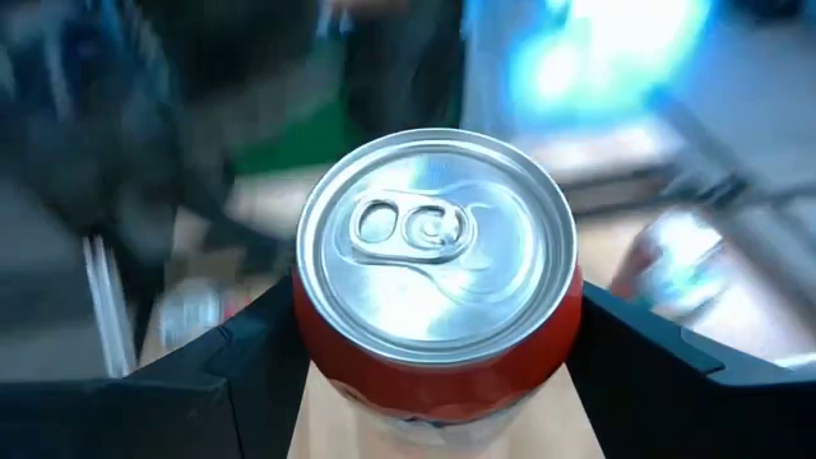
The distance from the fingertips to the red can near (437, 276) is 32 mm.
